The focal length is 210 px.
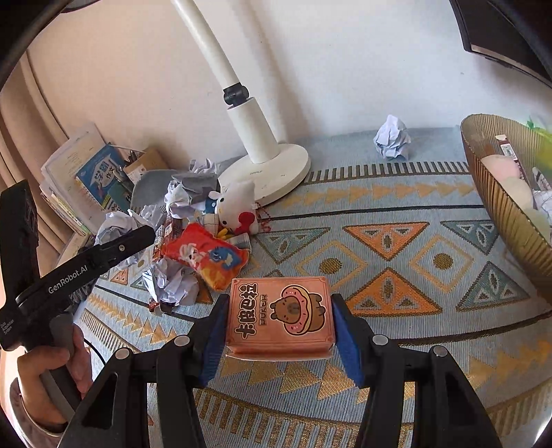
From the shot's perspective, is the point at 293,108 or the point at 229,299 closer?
the point at 229,299

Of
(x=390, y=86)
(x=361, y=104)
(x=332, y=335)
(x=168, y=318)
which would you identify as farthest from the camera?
(x=361, y=104)

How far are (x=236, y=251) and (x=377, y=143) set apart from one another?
0.648 ft

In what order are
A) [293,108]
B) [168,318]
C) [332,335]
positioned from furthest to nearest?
1. [293,108]
2. [168,318]
3. [332,335]

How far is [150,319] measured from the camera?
0.635 ft

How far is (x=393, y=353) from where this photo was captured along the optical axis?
0.059 m

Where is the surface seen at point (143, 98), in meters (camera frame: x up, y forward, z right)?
(0.275, 0.333, -0.279)

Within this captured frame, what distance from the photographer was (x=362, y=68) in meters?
0.222

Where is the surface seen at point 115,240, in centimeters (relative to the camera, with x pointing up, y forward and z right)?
(-1.0, 13.4, -12.7)

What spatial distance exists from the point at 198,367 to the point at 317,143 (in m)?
0.328

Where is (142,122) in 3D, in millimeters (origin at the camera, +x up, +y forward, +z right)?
(242, 381, -305)

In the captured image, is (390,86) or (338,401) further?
(390,86)

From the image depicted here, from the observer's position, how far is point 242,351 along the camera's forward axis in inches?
3.54

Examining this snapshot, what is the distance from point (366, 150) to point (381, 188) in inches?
3.37

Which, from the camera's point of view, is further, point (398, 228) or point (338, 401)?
point (398, 228)

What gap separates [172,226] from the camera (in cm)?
27.8

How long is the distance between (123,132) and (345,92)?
51.7 centimetres

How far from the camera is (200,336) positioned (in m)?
0.073

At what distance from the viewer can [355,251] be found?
0.539 feet

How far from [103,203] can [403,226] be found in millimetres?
619

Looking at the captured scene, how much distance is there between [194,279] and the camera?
0.614 feet

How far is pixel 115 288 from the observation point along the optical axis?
268 mm

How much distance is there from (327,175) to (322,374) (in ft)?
0.696
